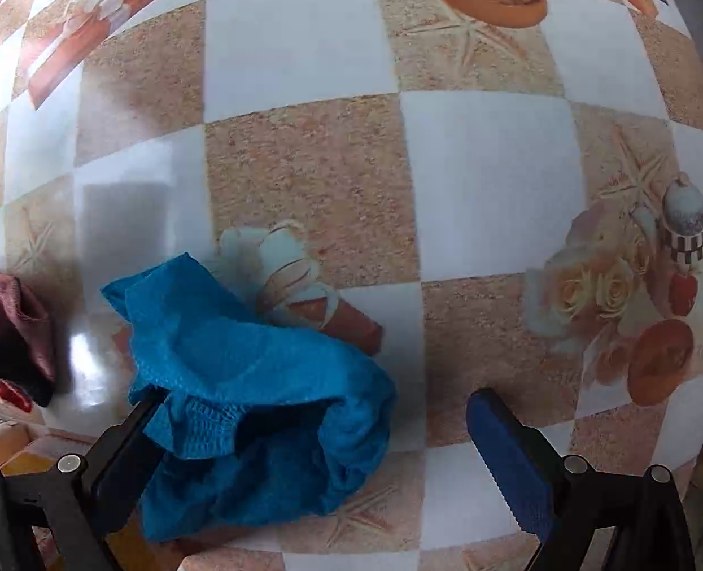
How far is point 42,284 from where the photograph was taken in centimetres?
11.4

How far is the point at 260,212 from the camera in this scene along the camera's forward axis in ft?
0.355

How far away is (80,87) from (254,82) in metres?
0.089

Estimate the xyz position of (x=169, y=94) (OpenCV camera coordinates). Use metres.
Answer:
(-0.066, -0.072, 0.103)

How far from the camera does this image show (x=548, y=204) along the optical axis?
0.345 feet

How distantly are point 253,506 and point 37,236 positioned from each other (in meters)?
0.151

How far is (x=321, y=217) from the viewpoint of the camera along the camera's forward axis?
4.25 inches

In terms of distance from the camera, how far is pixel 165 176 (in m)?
0.107

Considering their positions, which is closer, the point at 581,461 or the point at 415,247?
the point at 581,461

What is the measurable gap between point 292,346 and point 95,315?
0.307 ft

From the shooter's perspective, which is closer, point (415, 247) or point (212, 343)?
point (212, 343)

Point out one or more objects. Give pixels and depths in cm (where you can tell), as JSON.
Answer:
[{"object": "sock", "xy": [7, 321]}, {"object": "blue cloth", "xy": [250, 388], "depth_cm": 8.4}]

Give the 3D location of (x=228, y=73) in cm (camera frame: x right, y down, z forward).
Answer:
(-4.2, -7.6, 10.2)

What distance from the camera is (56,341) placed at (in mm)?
118

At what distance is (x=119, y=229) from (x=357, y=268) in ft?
0.299

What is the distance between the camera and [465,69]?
0.326ft

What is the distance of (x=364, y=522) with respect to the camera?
125 mm
